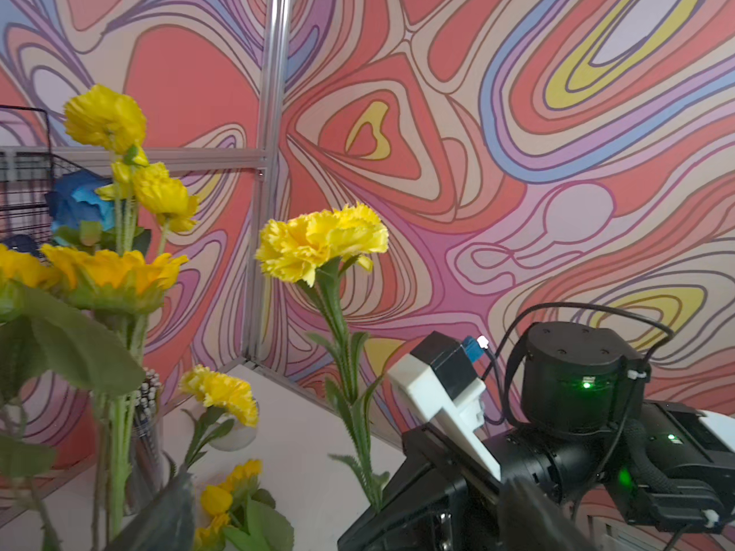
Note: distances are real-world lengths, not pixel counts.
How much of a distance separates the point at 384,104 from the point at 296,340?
52.1 cm

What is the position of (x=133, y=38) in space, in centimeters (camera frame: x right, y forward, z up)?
(-32.8, 52.0, 31.1)

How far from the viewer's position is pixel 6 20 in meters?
0.398

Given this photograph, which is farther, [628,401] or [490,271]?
[490,271]

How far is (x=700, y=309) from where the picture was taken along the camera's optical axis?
57.3 cm

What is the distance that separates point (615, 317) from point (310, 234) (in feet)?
1.947

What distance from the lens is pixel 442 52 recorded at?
62.3cm

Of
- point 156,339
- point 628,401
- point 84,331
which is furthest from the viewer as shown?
point 156,339

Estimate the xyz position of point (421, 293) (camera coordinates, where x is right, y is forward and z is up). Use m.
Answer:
(0.100, 0.740, -0.033)

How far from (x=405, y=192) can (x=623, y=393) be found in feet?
1.626

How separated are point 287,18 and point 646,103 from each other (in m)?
0.604

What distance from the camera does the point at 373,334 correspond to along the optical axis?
0.810 meters

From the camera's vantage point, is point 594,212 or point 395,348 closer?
point 594,212

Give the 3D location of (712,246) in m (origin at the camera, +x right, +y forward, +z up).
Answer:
(0.466, 0.550, 0.037)

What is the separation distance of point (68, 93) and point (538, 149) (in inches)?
25.70

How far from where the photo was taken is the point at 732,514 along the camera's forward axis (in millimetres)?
278

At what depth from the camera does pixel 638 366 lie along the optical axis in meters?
0.267

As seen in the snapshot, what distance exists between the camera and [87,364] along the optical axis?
243 millimetres

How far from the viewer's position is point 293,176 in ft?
2.621

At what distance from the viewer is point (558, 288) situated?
2.098 ft

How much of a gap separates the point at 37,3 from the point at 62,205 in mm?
303

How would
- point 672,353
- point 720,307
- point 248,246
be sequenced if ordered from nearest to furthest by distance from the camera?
point 720,307
point 672,353
point 248,246

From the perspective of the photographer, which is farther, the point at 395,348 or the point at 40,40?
the point at 395,348
